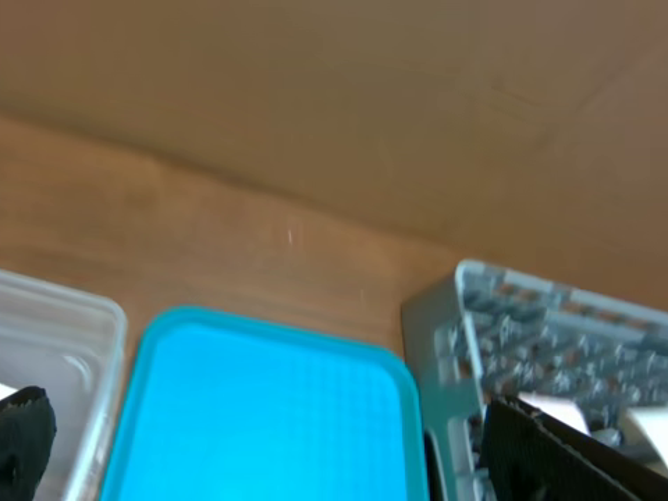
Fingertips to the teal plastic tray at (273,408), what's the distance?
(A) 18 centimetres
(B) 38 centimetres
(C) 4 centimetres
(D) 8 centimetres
B
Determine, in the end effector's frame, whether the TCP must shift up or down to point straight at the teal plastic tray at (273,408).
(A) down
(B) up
A
